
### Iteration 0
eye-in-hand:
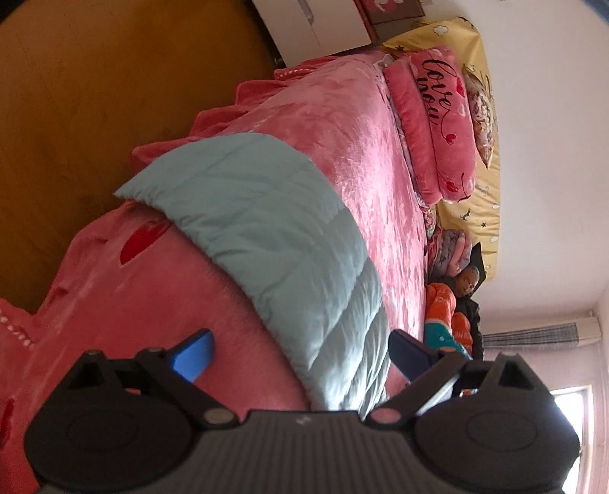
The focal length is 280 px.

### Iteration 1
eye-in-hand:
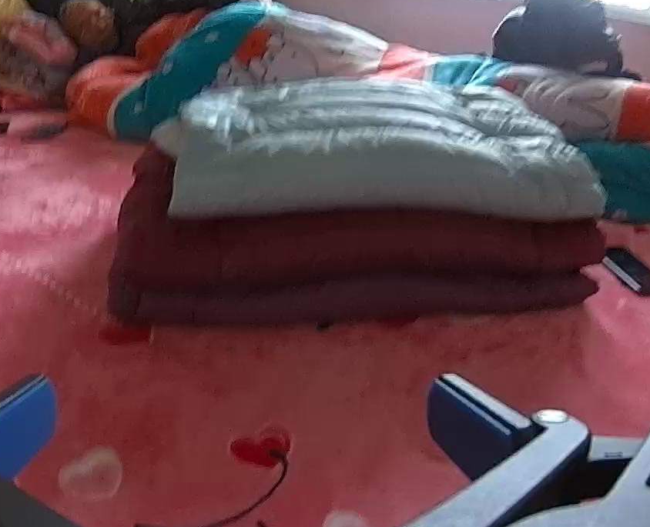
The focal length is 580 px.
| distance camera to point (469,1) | 219.9 cm |
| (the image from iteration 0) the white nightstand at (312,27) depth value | 81.9 cm |
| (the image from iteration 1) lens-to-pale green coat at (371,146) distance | 50.1 cm |
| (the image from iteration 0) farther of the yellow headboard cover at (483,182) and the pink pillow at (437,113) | The yellow headboard cover |
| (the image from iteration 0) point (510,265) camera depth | 179.2 cm |
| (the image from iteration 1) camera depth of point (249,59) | 106.9 cm |
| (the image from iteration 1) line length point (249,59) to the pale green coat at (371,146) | 66.6 cm |
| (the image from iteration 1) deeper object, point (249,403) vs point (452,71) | Point (452,71) |
